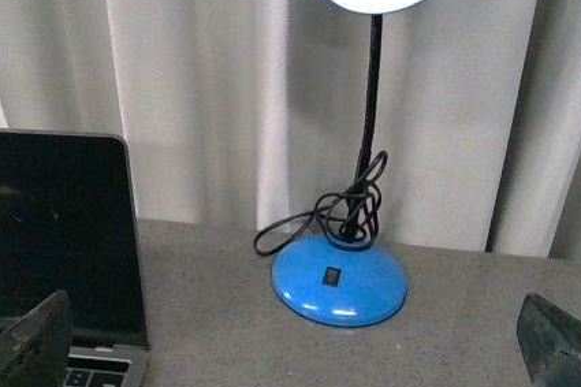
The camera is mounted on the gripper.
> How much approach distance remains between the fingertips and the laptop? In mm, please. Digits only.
270
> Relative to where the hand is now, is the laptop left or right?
left
